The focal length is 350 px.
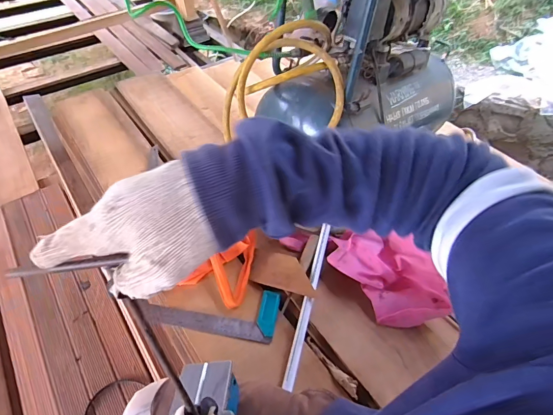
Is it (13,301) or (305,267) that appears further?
(13,301)

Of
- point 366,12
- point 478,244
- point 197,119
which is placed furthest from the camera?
point 197,119

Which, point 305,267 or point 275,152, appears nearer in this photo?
point 275,152

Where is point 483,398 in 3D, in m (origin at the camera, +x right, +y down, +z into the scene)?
(0.123, 0.113, 0.211)

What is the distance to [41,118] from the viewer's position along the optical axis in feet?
5.408

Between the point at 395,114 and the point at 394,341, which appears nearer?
the point at 394,341

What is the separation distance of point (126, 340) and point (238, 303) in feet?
1.487

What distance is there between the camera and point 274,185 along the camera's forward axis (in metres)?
0.242

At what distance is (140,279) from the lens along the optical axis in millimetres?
249

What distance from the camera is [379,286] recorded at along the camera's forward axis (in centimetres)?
76.1

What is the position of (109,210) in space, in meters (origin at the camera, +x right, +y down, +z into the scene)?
(-0.114, 0.002, 0.244)

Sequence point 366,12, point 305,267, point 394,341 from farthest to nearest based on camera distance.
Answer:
point 305,267 → point 394,341 → point 366,12

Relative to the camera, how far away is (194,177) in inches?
9.24

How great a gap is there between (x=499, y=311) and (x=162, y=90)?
1.404 m

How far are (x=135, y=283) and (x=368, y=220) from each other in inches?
7.29

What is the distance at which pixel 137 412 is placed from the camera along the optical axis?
1.779ft

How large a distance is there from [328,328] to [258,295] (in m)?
0.168

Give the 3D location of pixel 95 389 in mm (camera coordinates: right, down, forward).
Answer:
(-473, 472, 956)

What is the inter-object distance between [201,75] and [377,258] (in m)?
1.126

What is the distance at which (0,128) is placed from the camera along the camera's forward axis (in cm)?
182.0

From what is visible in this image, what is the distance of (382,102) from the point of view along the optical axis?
79.3 centimetres

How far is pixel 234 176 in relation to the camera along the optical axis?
237mm

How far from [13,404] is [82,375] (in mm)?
177
